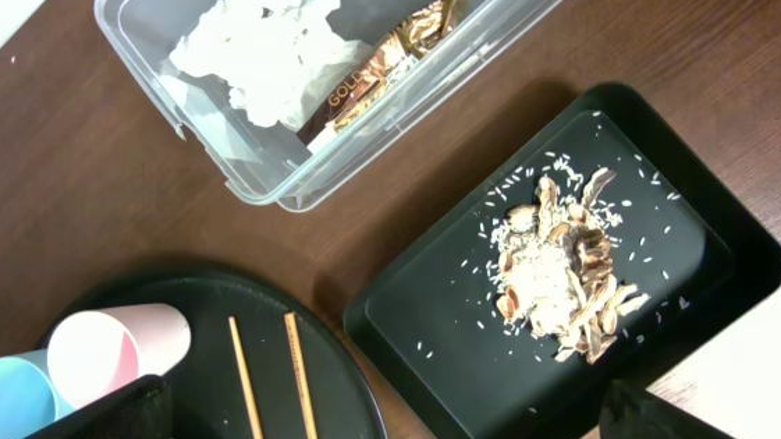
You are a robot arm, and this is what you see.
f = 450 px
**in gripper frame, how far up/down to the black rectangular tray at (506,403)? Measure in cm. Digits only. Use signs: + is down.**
20.7

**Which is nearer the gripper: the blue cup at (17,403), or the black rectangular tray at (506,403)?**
black rectangular tray

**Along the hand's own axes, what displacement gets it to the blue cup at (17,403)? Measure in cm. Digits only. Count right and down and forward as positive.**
(-30.4, 20.9, 20.5)

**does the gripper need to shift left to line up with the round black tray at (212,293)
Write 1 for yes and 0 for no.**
1

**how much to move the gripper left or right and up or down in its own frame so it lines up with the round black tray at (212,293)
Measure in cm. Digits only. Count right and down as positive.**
(-15.3, 14.1)

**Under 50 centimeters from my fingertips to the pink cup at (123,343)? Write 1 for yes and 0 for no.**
1

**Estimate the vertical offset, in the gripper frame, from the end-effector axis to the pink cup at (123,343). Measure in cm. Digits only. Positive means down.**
15.2

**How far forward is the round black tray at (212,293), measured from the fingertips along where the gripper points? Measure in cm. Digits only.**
26.9

